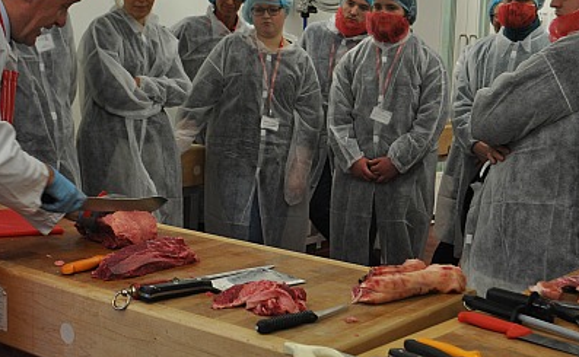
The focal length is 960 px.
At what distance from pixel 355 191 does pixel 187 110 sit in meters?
0.96

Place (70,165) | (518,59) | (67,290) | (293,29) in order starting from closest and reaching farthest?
(67,290) < (70,165) < (518,59) < (293,29)

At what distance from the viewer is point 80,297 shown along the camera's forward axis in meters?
2.07

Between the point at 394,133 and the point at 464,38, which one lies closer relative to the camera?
the point at 394,133

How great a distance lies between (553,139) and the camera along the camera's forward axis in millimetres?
2535

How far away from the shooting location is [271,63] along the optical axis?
477 cm

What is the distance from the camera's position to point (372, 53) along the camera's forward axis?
15.3 ft

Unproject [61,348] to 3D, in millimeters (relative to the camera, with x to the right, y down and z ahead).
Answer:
(-495, 371, 2117)

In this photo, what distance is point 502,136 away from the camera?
2.57m

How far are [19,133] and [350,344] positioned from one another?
2.36 m

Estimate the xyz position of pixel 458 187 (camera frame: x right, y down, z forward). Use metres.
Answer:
(0.89, 0.05, 5.05)

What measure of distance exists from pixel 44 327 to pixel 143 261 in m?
0.26

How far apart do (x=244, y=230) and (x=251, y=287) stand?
286 centimetres

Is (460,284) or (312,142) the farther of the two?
(312,142)

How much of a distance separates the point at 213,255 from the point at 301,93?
244cm

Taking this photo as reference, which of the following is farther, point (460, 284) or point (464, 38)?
point (464, 38)

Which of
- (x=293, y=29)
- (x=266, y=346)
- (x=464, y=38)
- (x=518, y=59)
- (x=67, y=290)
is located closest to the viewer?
(x=266, y=346)

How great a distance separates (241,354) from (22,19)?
1.01m

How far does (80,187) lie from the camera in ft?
14.4

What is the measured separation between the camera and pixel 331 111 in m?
4.71

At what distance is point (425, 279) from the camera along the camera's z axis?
2119 mm

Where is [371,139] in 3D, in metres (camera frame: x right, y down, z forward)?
(0.39, -0.19, 4.62)

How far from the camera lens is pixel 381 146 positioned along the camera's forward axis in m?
4.59
